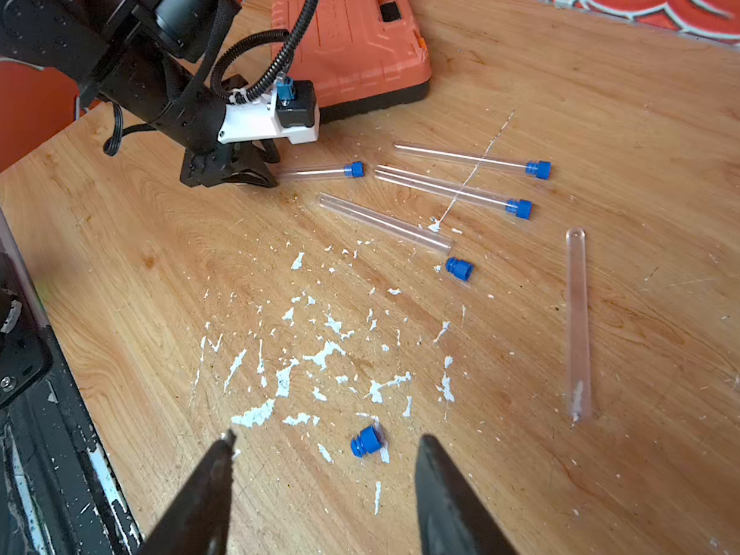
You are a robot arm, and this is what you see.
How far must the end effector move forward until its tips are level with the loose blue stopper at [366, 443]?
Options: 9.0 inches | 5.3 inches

5.3 inches

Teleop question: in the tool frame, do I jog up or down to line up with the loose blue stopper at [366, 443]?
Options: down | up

down

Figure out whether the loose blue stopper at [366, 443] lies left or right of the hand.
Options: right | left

right

